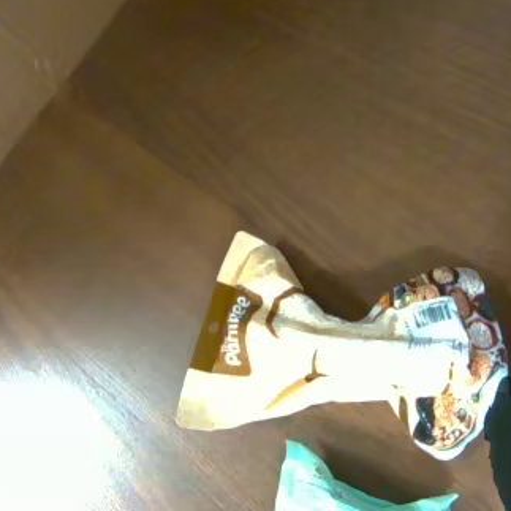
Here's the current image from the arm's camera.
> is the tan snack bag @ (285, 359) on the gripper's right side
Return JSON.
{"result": true}
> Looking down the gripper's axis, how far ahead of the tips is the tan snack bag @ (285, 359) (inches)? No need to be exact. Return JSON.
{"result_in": 8}
